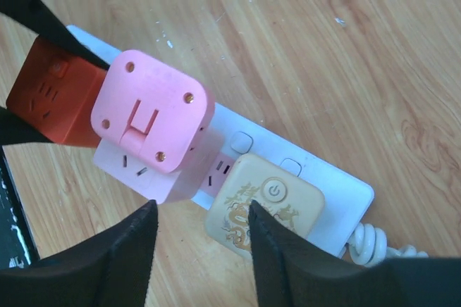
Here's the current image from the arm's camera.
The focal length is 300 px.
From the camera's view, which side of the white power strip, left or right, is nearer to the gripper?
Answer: left
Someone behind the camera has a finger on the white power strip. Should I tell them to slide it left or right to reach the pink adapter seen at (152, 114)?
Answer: left
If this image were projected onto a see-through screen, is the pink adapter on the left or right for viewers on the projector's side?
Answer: left
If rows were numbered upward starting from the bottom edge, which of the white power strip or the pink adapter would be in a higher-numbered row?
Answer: the pink adapter
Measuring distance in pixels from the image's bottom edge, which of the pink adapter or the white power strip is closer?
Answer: the white power strip
